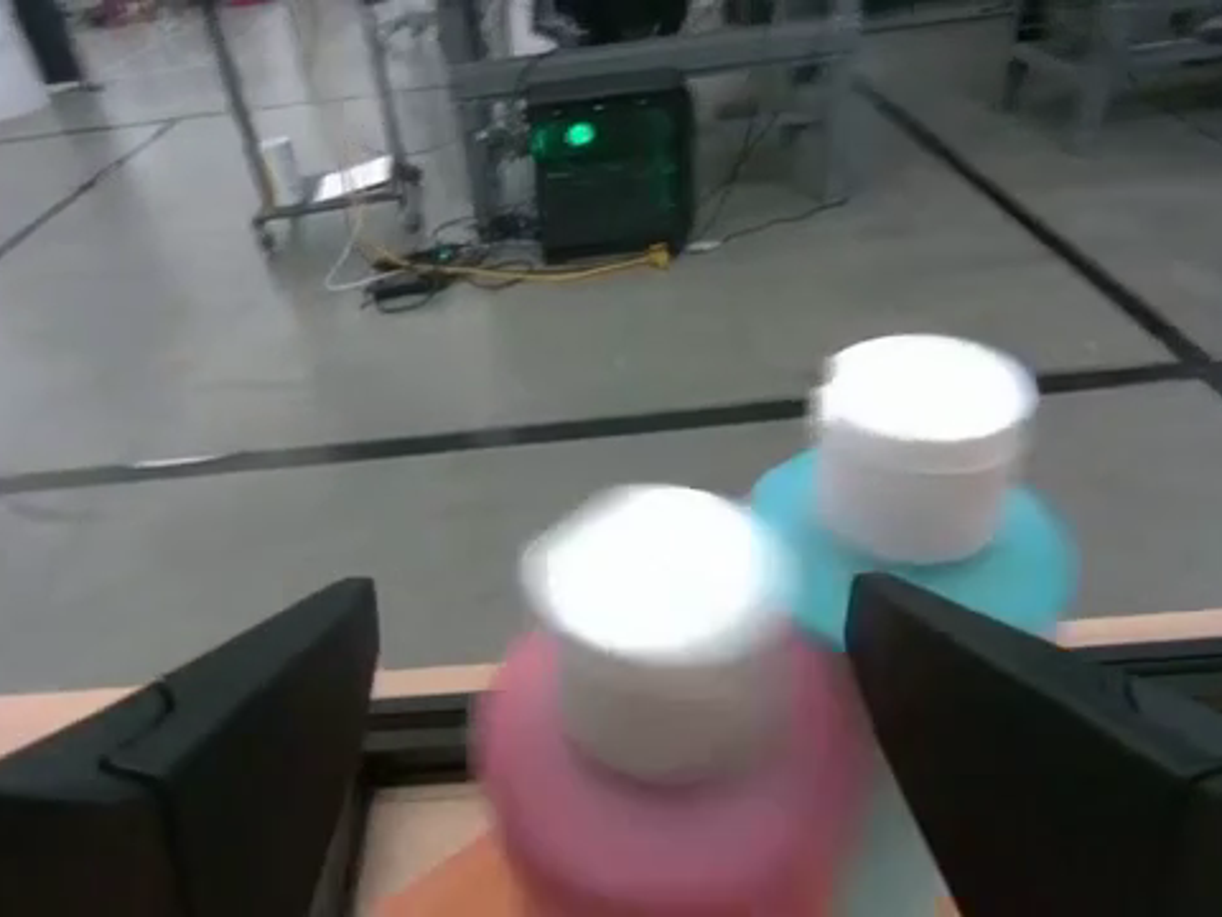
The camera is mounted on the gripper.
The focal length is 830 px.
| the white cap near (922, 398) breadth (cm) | 2.7 |
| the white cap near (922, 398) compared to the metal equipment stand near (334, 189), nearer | white cap |
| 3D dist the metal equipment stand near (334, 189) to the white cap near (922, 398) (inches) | 126.1 |
